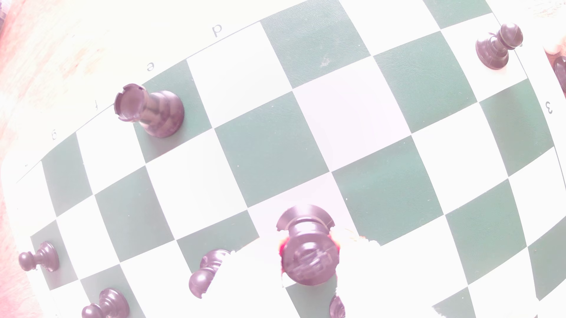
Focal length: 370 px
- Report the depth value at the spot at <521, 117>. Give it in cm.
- 14.0 cm
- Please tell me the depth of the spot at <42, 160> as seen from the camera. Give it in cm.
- 16.3 cm
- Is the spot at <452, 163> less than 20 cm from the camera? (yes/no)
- Yes
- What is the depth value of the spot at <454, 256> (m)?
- 0.142 m
